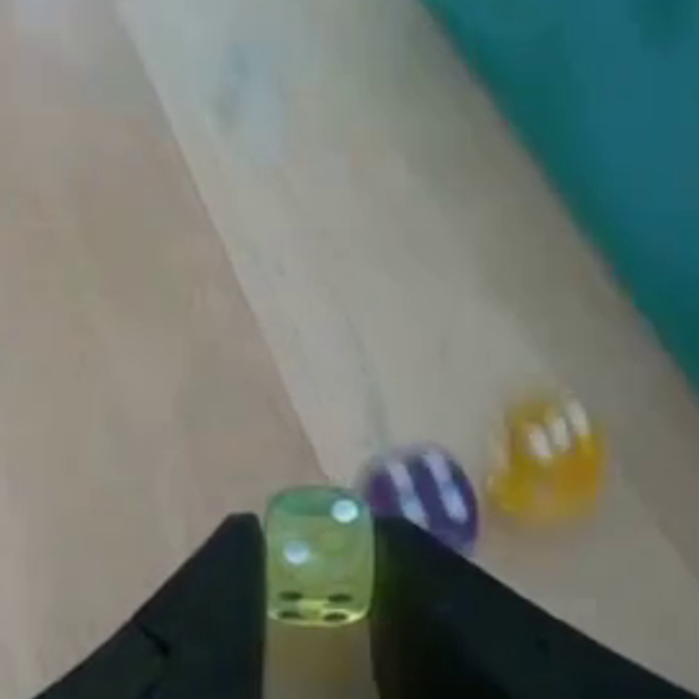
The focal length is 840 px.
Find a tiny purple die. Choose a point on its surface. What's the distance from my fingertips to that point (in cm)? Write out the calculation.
Where the fingertips would meet: at (315, 553), depth ≈ 10.9 cm
Tiny purple die: at (422, 497), depth ≈ 11.5 cm
Ahead = object depth - fingertip depth = 11.5 - 10.9 = 0.6 cm
Right of the fingertips ≈ 1.6 cm
Down from the fingertips ≈ -0.7 cm
Total distance = √(ahead² + right² + down²) = √(0.6² + 1.6² + (-0.7)²) = 1.8 cm
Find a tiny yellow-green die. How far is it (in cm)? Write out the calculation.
Location: (319, 561)
Edges: (318, 486), (318, 625)
Size in the image = 625 - 486 = 139 px
True size ≈ 1.8 cm
Distance = focal length · true size / size in the image = 840 · 1.8 / 139 = 10.9 cm
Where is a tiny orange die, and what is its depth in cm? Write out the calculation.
Location: (546, 458)
Edges: (499, 446), (603, 475)
Size in the image = √((603 - 499)² + (475 - 446)²) = 108 px
True size ≈ 1.6 cm
Distance = focal length · true size / size in the image = 840 · 1.6 / 108 = 12.4 cm
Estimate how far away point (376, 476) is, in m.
0.121
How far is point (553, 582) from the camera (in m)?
0.123
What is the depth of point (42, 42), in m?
0.206
